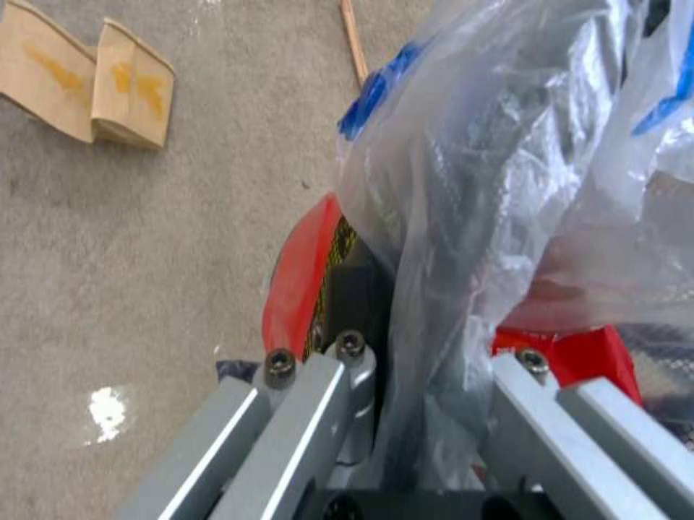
[INFO] Distance (the cardboard scrap at <87, 84>, the wooden stick at <355, 40>): 14.4 in
[INFO] the surface at <143, 82> to the surface at <193, 120> dist: 2.7 in
[INFO] d_depth(the surface at <193, 120>, the cardboard scrap at <87, 84>): 2.8 in
[INFO] closer one (the surface at <185, 148>, the wooden stick at <355, 40>): The surface at <185, 148>
